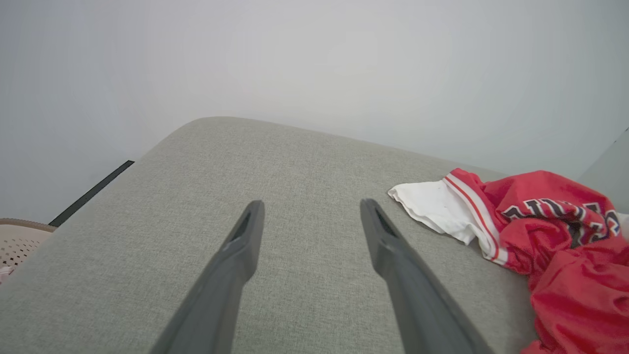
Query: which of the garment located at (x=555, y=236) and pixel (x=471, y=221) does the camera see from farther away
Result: pixel (x=471, y=221)
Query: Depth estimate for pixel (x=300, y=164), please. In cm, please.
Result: 38.1 cm
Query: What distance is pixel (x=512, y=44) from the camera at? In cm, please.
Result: 49.5 cm
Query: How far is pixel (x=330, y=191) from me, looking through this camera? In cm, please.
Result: 33.6 cm
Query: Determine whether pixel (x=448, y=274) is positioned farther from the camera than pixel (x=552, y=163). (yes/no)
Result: no
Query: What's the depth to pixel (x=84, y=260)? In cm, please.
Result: 23.0 cm
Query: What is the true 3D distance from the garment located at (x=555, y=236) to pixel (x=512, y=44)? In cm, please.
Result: 45.3 cm
